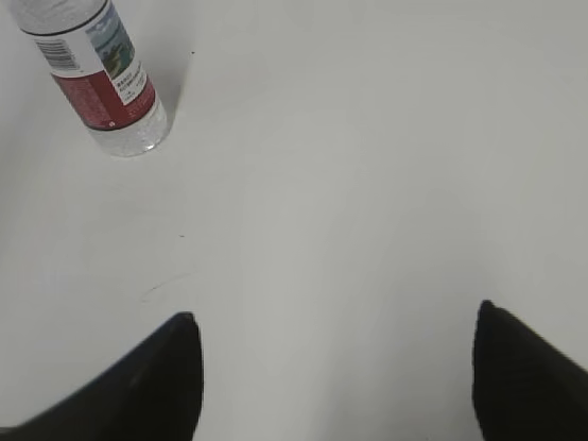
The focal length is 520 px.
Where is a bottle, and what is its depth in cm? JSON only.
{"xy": [101, 74], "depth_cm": 38.3}
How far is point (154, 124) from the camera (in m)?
0.445
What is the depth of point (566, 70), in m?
0.477
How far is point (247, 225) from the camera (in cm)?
41.0
